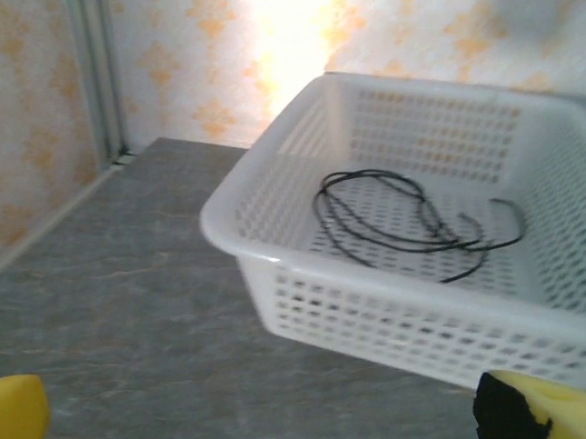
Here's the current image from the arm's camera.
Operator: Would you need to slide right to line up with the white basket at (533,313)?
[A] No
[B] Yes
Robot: B
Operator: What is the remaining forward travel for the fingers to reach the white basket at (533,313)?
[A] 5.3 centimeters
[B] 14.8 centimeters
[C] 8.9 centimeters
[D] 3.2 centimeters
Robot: C
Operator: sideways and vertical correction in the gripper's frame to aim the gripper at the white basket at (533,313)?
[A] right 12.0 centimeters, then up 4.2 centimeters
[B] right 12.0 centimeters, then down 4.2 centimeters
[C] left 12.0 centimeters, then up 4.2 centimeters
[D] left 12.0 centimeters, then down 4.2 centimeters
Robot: B
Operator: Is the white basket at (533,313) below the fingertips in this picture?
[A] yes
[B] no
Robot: B
